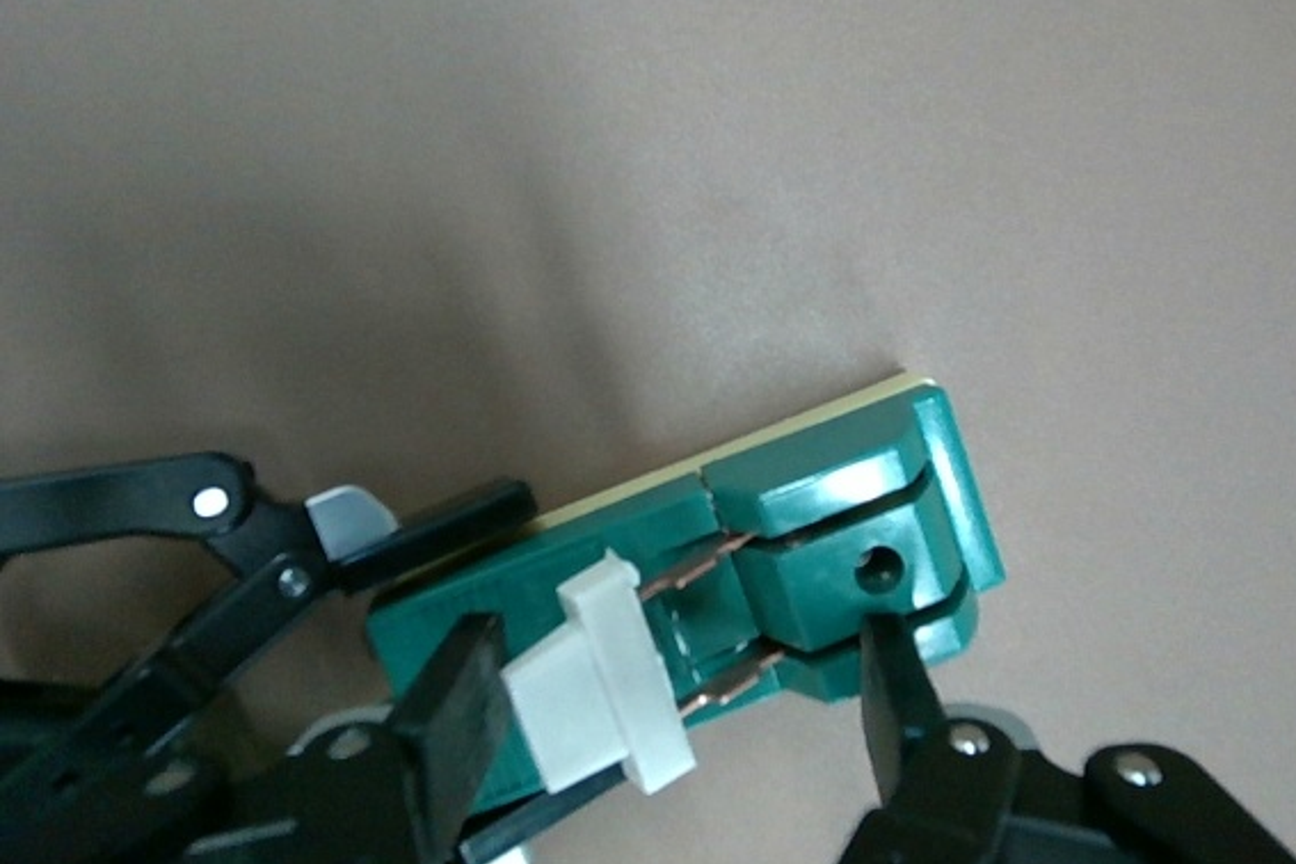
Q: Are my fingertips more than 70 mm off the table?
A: no
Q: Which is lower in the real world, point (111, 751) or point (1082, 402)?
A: It's point (1082, 402).
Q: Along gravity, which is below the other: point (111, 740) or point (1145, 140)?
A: It's point (1145, 140).
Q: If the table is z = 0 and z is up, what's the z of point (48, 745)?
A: Its height is 52 mm.
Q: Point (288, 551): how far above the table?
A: Its height is 34 mm.
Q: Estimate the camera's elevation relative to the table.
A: The camera is at 195 mm.
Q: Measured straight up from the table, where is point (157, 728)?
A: It's 48 mm up.
